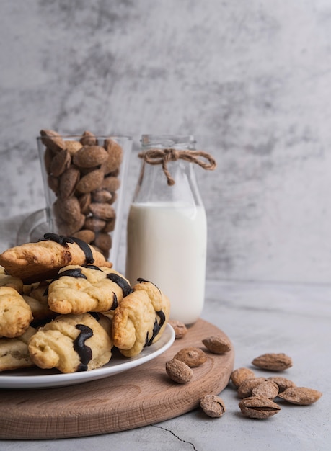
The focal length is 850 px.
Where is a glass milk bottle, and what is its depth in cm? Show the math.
Position in the image: (170, 224)
Opposite edges: (164, 136), (174, 319)
Size in the image = √((174 - 164)² + (319 - 136)²) = 183 px
Real size ≈ 16.5 cm
Depth = focal length · real size / size in the image = 850 · 16.5 / 183 = 76.6 cm
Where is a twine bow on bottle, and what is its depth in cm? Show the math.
Position in the image: (176, 156)
Opposite edges: (138, 155), (215, 161)
Size in the image = √((215 - 138)² + (161 - 155)²) = 77 px
Real size ≈ 6.9 cm
Depth = focal length · real size / size in the image = 850 · 6.9 / 77 = 76.2 cm
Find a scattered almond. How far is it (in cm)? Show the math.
Position in the image: (301, 395)
Opposite edges: (278, 395), (320, 396)
Size in the image = √((320 - 278)² + (396 - 395)²) = 42 px
Real size ≈ 3.1 cm
Depth = focal length · real size / size in the image = 850 · 3.1 / 42 = 62.7 cm
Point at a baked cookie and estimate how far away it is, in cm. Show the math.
Position in the image: (73, 343)
Opposite edges: (29, 351), (110, 336)
Size in the image = √((110 - 29)² + (351 - 336)²) = 82 px
Real size ≈ 5.7 cm
Depth = focal length · real size / size in the image = 850 · 5.7 / 82 = 59.1 cm
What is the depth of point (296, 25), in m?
1.031
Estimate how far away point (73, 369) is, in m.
0.580
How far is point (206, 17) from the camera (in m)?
1.026
